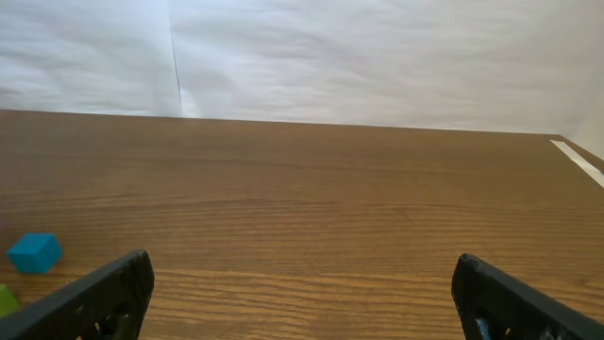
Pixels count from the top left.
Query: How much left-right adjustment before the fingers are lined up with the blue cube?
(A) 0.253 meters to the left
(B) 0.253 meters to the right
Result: (A) 0.253 meters to the left
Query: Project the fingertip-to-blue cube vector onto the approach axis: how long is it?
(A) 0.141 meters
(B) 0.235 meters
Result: (A) 0.141 meters
